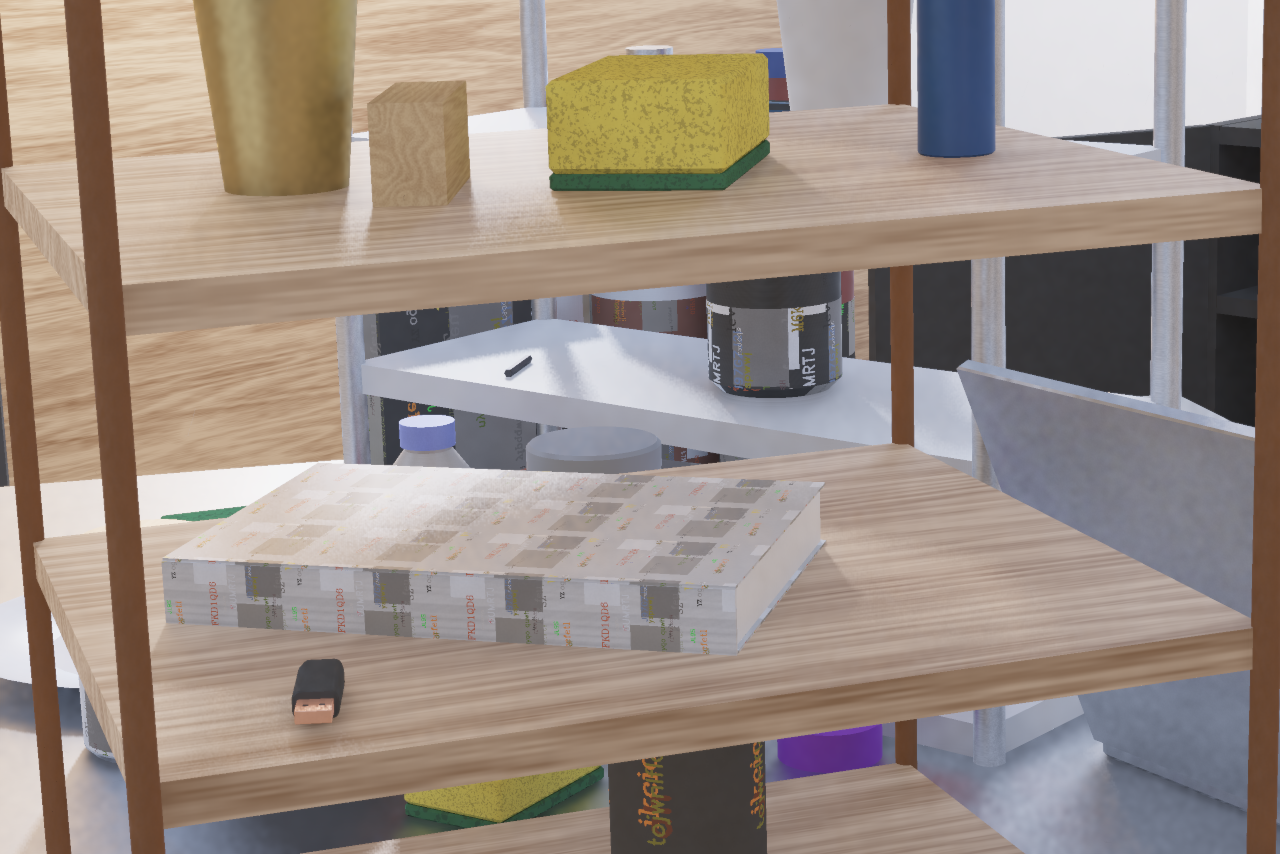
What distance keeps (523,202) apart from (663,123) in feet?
0.189

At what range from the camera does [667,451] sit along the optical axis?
172.1 centimetres

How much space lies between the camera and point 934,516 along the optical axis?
1.105 metres

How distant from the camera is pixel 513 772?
2.838 feet

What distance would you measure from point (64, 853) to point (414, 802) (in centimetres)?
18.2

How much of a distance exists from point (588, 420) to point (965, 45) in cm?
48.8

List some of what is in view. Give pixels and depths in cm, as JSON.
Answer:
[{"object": "sponge", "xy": [658, 122], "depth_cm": 94.5}, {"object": "plug", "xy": [318, 691], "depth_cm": 87.8}]

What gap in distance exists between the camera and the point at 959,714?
4.356 ft

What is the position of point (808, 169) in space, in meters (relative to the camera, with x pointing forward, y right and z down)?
(0.994, 0.063, -0.096)

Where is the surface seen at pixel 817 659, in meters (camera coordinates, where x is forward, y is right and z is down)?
(0.926, 0.061, 0.080)

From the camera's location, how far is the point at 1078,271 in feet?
8.286

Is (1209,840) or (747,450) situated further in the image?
(747,450)

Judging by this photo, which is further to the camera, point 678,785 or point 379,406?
point 379,406

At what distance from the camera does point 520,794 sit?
124.4cm

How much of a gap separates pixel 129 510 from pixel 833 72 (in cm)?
60.6

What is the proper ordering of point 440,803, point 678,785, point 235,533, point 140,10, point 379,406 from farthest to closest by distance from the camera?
1. point 140,10
2. point 379,406
3. point 440,803
4. point 678,785
5. point 235,533

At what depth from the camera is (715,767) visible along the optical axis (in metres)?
1.093

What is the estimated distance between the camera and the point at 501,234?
0.864m
